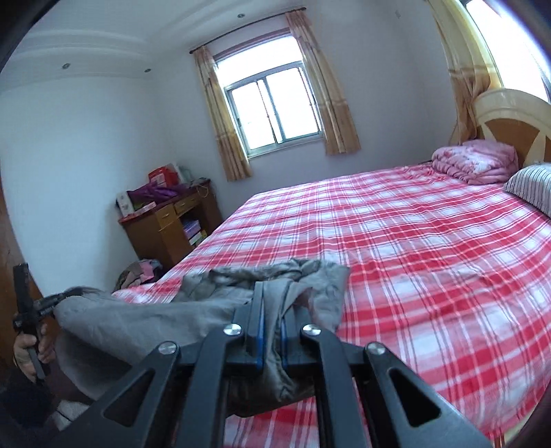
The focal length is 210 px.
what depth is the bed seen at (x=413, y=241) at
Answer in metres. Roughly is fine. Roughly 0.50 metres
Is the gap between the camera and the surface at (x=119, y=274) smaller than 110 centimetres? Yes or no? No
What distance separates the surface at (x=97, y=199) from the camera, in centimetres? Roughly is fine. Roughly 163 centimetres
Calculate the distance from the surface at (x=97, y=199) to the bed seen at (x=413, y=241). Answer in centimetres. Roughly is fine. Roughly 251 centimetres
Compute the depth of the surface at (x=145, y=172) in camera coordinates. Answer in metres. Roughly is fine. Roughly 2.29 metres
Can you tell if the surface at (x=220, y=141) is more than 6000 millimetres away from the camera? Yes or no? No
